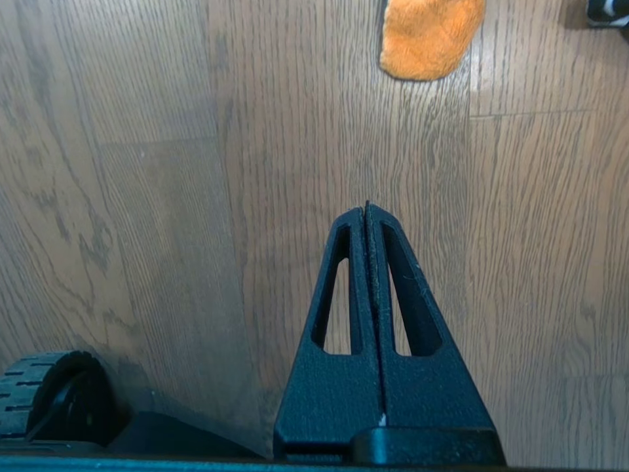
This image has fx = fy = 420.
* **depth of the spot at (109, 301) (cm):** 49.9
* **which nearer the spot at (96, 128) or the spot at (567, 446):** spot at (96, 128)
* **sensor-to-spot at (502, 229) distance (cm):** 45.2
* **distance the spot at (260, 356) to the spot at (18, 73) (cm):** 39.1
* **the spot at (436, 245) camera distance (cm):** 45.9
* **lens-to-spot at (18, 73) distance (cm):** 42.3
* **estimated depth of the spot at (260, 356) (cm):** 51.1
